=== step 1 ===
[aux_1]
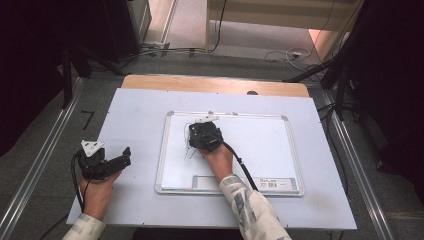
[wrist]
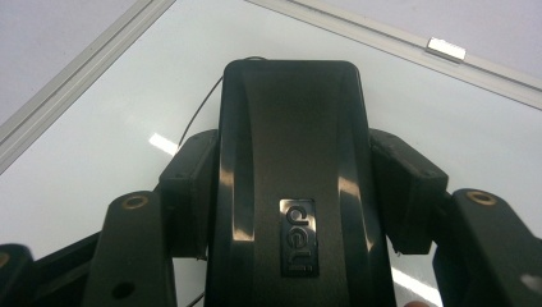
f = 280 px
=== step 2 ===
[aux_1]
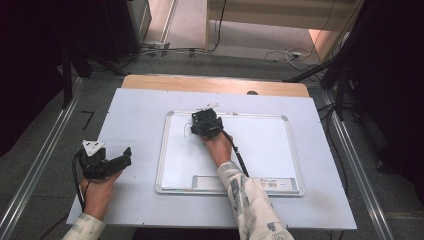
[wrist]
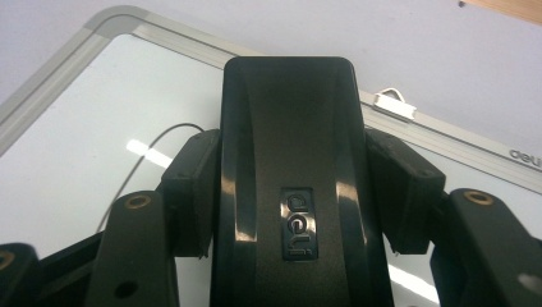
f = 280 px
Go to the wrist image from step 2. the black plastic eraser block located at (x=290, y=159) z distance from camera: 8.1 centimeters
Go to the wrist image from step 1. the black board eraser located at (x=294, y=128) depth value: 8.4 centimeters
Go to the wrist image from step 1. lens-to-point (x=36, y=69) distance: 15.0 centimeters
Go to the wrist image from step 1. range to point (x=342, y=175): 7.8 centimeters
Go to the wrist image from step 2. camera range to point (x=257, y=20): 16.8 centimeters
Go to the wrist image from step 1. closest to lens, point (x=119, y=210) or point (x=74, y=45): point (x=119, y=210)
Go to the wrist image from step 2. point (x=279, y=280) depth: 6.9 centimeters
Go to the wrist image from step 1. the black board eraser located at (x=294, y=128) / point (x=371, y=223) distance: 3.4 centimeters
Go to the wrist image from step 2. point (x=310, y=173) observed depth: 8.0 centimeters
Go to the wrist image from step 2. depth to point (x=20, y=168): 11.5 centimeters
